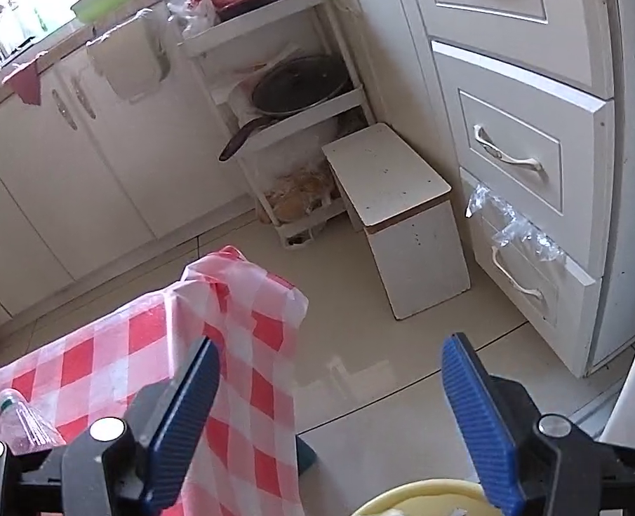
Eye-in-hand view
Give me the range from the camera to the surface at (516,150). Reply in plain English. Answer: 46.7 centimeters from the camera.
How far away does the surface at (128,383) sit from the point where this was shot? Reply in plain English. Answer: The depth is 39.0 centimeters.
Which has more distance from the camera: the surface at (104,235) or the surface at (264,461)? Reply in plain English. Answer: The farther one is the surface at (104,235).
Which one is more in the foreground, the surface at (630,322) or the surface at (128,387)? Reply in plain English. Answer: The surface at (128,387) sits closer.
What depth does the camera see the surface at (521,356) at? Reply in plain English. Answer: About 70.9 centimeters.
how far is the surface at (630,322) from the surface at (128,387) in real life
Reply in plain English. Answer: They're about 65.1 centimeters apart.
